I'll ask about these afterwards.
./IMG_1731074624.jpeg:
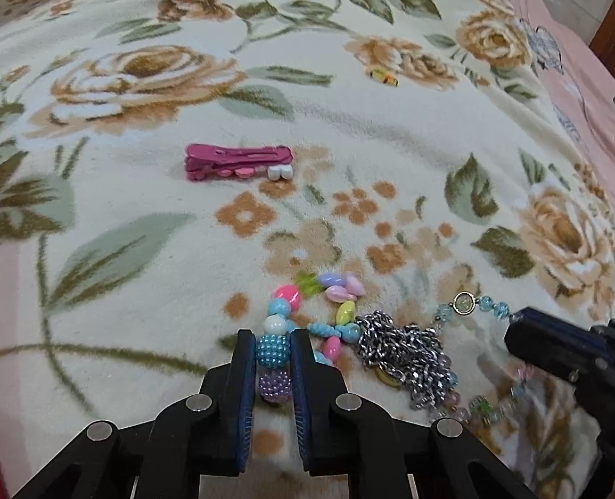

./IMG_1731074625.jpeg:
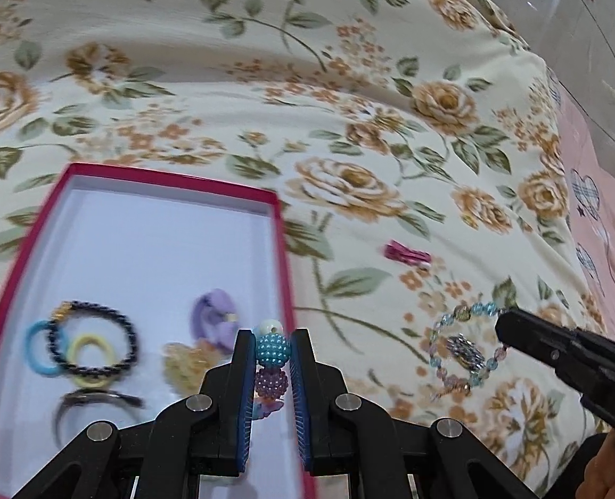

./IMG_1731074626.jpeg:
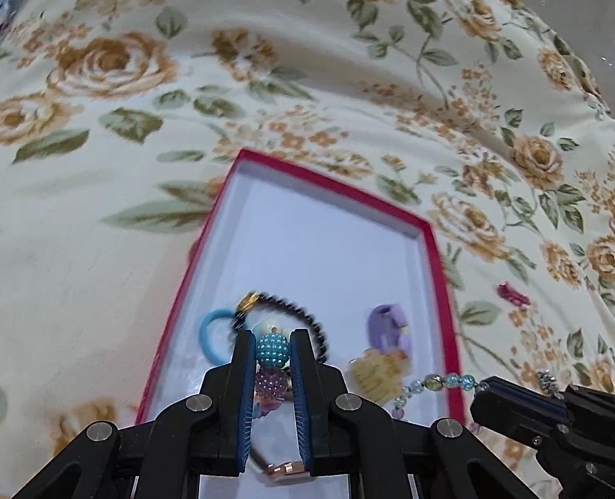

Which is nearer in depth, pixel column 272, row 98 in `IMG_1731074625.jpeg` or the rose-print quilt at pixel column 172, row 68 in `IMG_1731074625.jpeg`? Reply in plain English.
The rose-print quilt at pixel column 172, row 68 in `IMG_1731074625.jpeg`, by the look of it.
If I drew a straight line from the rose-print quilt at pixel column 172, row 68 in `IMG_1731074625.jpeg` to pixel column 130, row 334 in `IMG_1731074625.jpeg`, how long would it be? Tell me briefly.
Looks like 0.413 m.
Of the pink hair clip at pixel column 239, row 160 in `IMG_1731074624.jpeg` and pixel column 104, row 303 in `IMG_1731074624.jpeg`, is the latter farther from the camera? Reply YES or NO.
NO.
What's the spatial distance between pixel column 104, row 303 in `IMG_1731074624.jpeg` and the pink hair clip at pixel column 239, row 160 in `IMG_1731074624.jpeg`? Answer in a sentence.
I'd say 0.100 m.
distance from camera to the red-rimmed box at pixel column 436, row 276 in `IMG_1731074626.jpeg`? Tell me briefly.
Roughly 0.297 m from the viewpoint.
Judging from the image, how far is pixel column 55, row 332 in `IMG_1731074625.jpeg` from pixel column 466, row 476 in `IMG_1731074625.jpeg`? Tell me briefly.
Estimated: 0.236 m.
